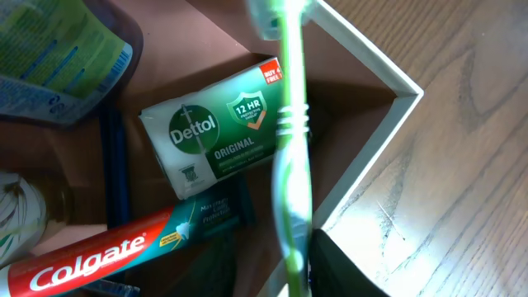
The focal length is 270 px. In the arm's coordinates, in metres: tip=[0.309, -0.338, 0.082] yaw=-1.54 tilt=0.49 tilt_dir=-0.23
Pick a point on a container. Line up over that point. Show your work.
Container: at (204, 44)
Where the gripper would land: (247, 201)
Gap right in the picture: about -0.030 m
Gap up in the picture: about 0.103 m
Picture right, in the arm's axes = (cos(yaw), sin(yaw)) = (cos(-1.54), sin(-1.54)) = (0.031, -1.000)
Picture up, in the arm's axes = (-sin(yaw), cos(yaw)) = (1.000, 0.031)
Move = gap right * picture right + gap up * picture up = -0.030 * (0.031, -1.000) + 0.103 * (1.000, 0.031) = (0.102, 0.033) m
New position = tip + move = (0.309, -0.338) + (0.102, 0.033) = (0.411, -0.305) m
Length of the move = sqrt(0.102^2 + 0.033^2) = 0.107 m
Already lined up (within 0.02 m)? 0.107 >= 0.02, so no
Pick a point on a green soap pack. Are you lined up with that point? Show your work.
Green soap pack: at (211, 127)
Where the gripper would land: (247, 201)
Gap right in the picture: about -0.023 m
Gap up in the picture: about 0.047 m
Picture right, in the arm's axes = (cos(yaw), sin(yaw)) = (cos(-1.54), sin(-1.54)) = (0.031, -1.000)
Picture up, in the arm's axes = (-sin(yaw), cos(yaw)) = (1.000, 0.031)
Move = gap right * picture right + gap up * picture up = -0.023 * (0.031, -1.000) + 0.047 * (1.000, 0.031) = (0.046, 0.024) m
New position = tip + move = (0.309, -0.338) + (0.046, 0.024) = (0.355, -0.314) m
Length of the move = sqrt(0.046^2 + 0.024^2) = 0.052 m
Lined up (within 0.02 m)? 0.052 >= 0.02, so no
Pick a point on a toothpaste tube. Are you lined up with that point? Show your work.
Toothpaste tube: at (48, 275)
Where the gripper would land: (247, 201)
Gap right in the picture: about -0.091 m
Gap up in the picture: about -0.022 m
Picture right, in the arm's axes = (cos(yaw), sin(yaw)) = (cos(-1.54), sin(-1.54)) = (0.031, -1.000)
Picture up, in the arm's axes = (-sin(yaw), cos(yaw)) = (1.000, 0.031)
Move = gap right * picture right + gap up * picture up = -0.091 * (0.031, -1.000) + (-0.022) * (1.000, 0.031) = (-0.025, 0.090) m
New position = tip + move = (0.309, -0.338) + (-0.025, 0.090) = (0.284, -0.248) m
Length of the move = sqrt((-0.025)^2 + 0.090^2) = 0.093 m
Lined up (within 0.02 m)? 0.093 >= 0.02, so no
